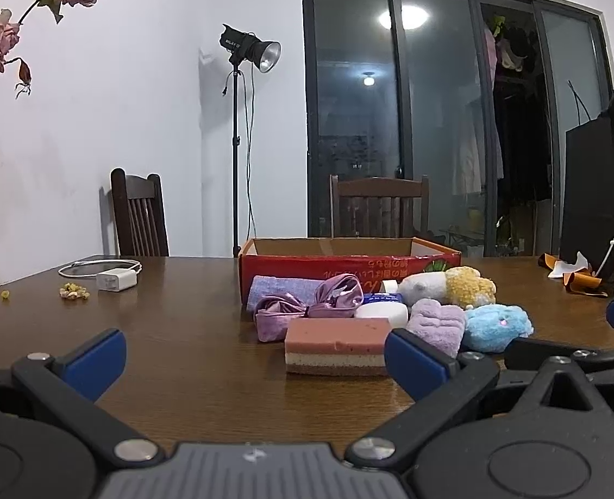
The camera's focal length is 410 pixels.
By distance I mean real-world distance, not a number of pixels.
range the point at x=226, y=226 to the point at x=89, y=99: 140 cm
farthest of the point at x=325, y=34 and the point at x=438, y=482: The point at x=325, y=34
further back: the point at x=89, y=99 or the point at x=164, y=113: The point at x=164, y=113
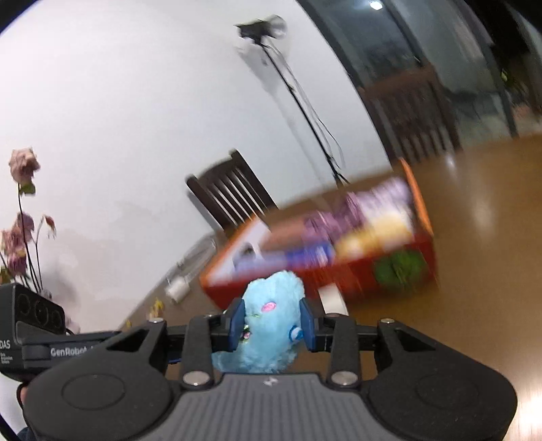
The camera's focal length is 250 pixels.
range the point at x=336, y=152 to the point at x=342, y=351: 194 cm
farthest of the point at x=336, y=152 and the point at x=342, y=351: The point at x=336, y=152
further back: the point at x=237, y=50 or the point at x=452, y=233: The point at x=237, y=50
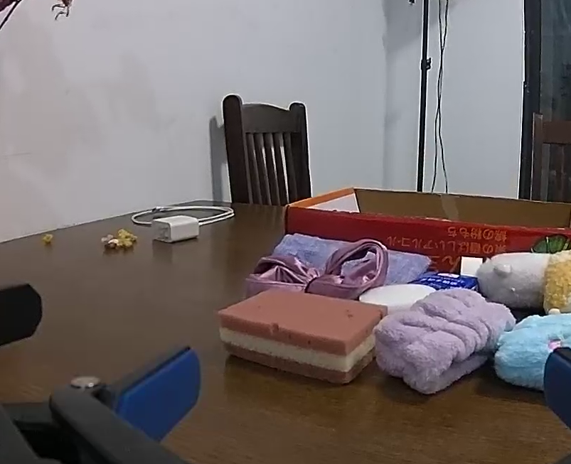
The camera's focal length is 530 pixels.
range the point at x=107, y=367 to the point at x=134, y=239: 42 cm
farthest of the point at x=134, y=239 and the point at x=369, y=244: The point at x=134, y=239
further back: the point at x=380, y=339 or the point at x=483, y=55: The point at x=483, y=55
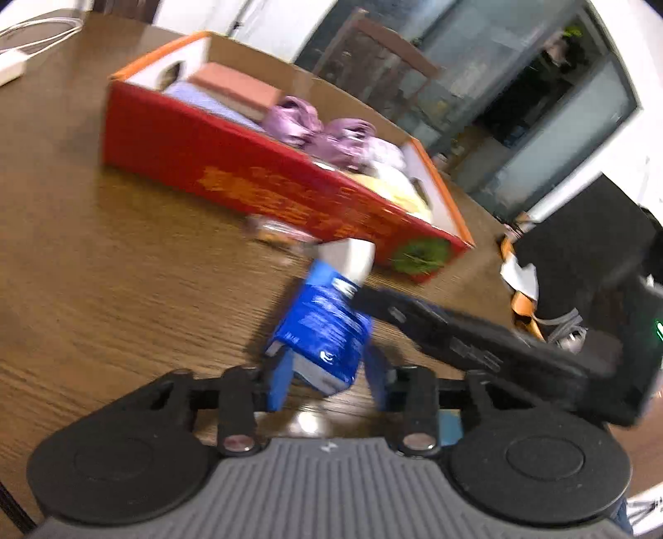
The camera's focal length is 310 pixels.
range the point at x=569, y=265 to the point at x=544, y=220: 16 cm
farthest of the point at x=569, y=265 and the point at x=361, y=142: The point at x=569, y=265
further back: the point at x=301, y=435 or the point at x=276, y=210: The point at x=276, y=210
